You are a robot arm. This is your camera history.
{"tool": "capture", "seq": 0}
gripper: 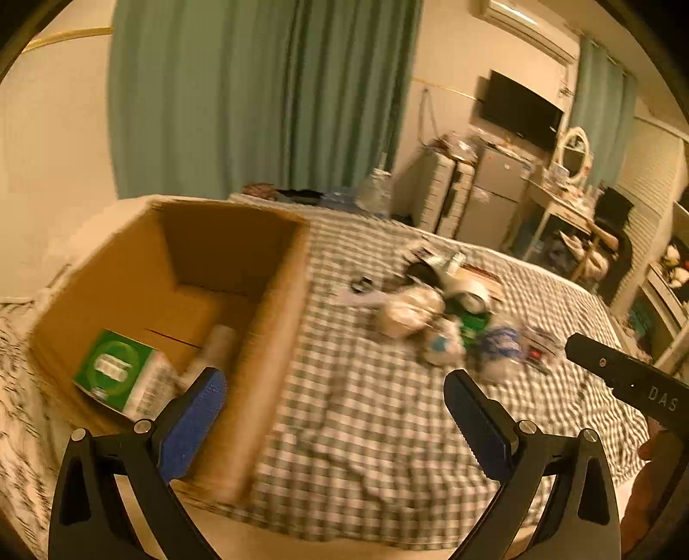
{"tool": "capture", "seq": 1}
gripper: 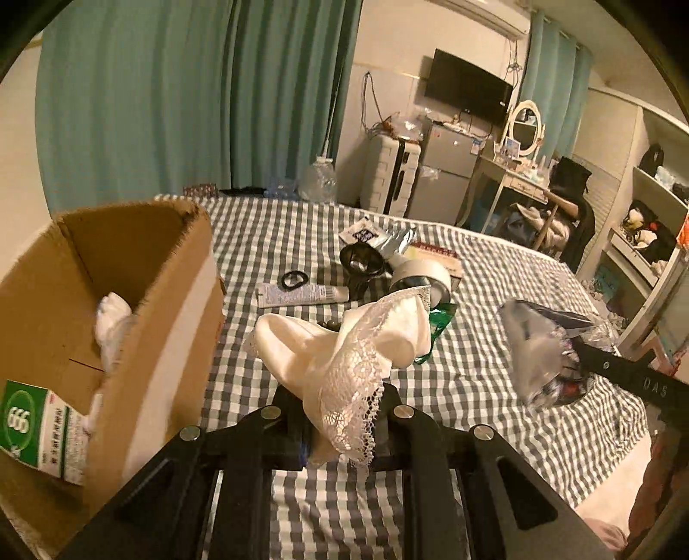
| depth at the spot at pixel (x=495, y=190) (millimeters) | 1582 |
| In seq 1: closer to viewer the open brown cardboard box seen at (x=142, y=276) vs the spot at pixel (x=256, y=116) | open brown cardboard box seen at (x=142, y=276) |
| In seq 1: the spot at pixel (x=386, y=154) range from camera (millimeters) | 1443 |
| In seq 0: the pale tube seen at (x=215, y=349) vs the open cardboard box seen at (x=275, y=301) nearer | open cardboard box |
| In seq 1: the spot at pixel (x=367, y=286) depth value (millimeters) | 352 |
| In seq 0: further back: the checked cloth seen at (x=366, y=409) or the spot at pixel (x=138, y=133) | spot at pixel (x=138, y=133) |
